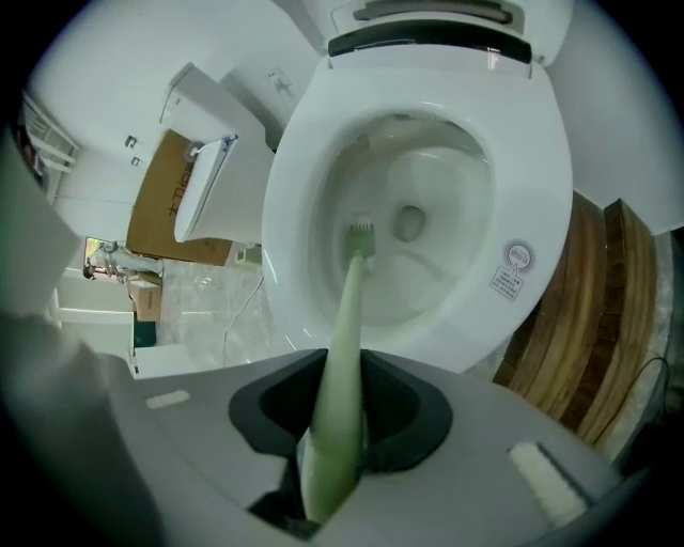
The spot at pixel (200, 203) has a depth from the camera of 16.0 inches.
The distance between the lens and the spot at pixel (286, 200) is 7.2 inches.
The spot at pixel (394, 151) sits 11.1 inches from the camera.
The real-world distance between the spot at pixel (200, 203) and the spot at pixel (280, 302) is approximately 21.3 inches.
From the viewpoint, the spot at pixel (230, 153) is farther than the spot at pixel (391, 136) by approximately 6.4 inches.
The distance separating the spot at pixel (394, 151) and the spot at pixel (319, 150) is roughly 7.6 inches.
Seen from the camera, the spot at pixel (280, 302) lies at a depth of 6.7 inches.
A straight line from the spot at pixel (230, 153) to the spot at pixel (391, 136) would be 21.2 inches long.
